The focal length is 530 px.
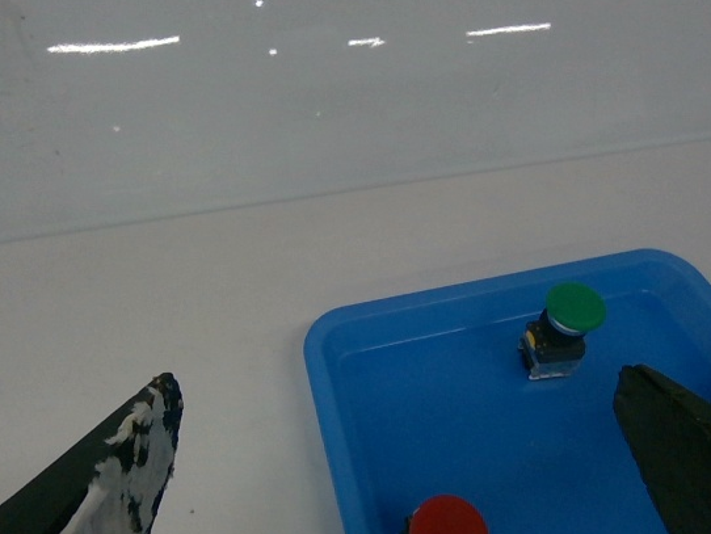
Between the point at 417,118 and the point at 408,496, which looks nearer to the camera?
the point at 408,496

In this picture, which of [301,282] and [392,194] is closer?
[301,282]

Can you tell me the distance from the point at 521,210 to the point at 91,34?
0.402m

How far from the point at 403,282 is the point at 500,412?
0.133 m

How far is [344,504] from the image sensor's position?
29.8 cm

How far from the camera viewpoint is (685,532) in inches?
3.32

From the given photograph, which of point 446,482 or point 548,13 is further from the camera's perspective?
point 548,13

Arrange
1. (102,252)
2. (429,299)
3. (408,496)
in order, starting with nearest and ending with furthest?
(408,496) → (429,299) → (102,252)

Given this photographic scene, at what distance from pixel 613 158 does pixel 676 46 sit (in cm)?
12.9

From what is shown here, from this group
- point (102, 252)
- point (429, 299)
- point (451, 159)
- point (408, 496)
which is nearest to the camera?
point (408, 496)

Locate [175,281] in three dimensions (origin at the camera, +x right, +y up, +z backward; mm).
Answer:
(-150, -13, -445)

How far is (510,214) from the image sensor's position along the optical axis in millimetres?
512

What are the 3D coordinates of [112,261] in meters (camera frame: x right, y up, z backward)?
(-0.209, 0.004, -0.459)

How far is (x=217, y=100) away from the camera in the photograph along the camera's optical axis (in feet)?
1.529

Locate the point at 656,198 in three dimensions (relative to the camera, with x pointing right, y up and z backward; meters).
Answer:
(0.304, 0.069, -0.535)

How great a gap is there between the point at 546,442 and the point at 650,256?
0.188m

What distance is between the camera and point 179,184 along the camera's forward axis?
1.609ft

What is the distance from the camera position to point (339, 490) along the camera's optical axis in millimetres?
304

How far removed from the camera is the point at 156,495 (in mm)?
89

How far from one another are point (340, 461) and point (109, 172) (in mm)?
327

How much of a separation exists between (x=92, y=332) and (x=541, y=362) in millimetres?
333

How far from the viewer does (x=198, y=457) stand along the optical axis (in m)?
0.346

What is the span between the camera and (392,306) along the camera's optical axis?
0.393 m
